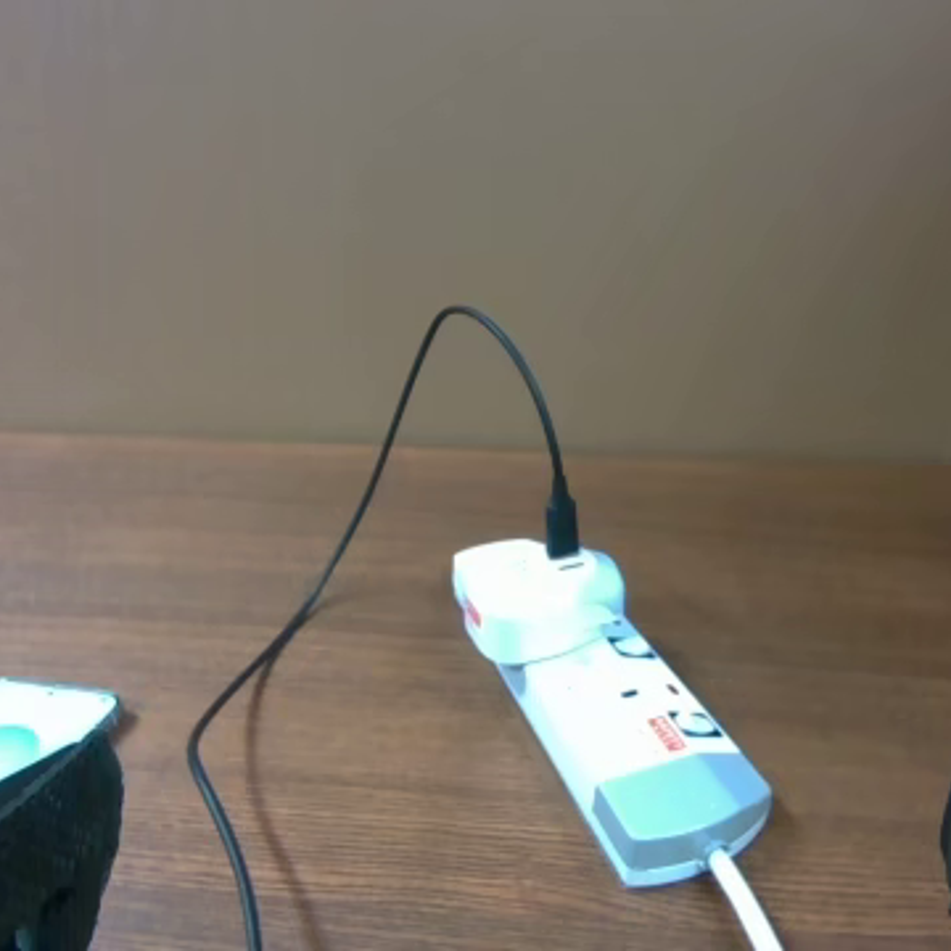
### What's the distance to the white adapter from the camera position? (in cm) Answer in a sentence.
Its depth is about 36.8 cm.

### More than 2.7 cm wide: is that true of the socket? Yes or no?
yes

